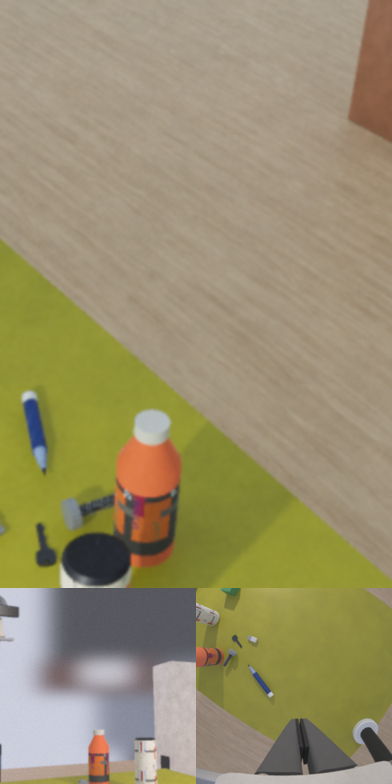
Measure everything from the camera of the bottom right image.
Input: The can, left of the hand or right of it?
Output: Left
Input: How much does the wrist need to advance for the fingertips to be even with the can? (in metres)
Output: 0.273 meters
Input: Would you say the USB stick is left or right of the gripper?
Output: Left
Input: left or right of the jaws: the bolt
Output: Left
